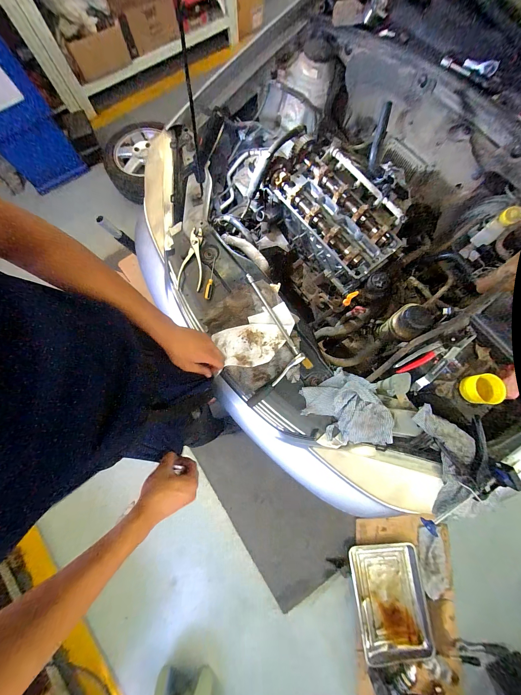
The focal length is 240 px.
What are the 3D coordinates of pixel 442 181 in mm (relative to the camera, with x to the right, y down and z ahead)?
(625, -570, 826)

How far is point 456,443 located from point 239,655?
5.667 ft

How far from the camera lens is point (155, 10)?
167.3cm

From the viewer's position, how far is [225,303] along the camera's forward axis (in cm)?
68.6

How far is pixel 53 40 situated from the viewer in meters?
1.613

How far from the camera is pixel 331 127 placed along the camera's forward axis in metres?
0.947

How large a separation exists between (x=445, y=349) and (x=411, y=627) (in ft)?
5.092

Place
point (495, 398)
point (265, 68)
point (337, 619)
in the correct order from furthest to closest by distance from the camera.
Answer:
1. point (337, 619)
2. point (265, 68)
3. point (495, 398)

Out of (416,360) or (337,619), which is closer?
(416,360)

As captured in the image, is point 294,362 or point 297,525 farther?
point 297,525

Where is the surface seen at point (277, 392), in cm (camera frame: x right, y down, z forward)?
(4.7, 12.5, 66.8)

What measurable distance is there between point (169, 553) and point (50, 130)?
265.0 centimetres

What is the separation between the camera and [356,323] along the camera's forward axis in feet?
2.692

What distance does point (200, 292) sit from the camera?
0.721 metres

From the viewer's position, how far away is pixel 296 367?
2.122 ft

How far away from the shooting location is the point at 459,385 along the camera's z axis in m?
0.612

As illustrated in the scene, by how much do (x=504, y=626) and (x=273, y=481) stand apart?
1.332m

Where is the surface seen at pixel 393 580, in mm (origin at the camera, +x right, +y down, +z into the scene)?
(695, 1217, 1256)

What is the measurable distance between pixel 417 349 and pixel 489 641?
1.699 metres

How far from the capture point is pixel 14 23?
1.522 m

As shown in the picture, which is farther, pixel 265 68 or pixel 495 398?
pixel 265 68

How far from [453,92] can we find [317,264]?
0.555 m

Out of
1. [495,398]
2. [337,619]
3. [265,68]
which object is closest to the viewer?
[495,398]
